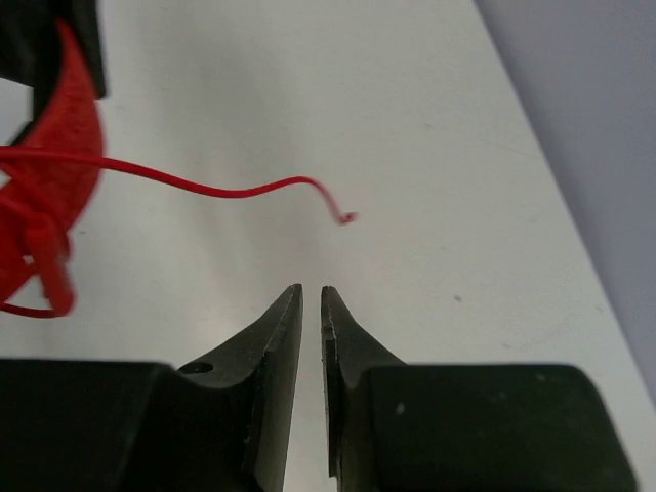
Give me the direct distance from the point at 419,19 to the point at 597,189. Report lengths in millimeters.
~311 millimetres.
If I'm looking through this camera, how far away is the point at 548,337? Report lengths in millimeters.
~433 millimetres.
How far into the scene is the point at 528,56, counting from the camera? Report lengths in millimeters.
~536 millimetres.
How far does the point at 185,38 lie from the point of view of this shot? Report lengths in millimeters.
~404 millimetres.
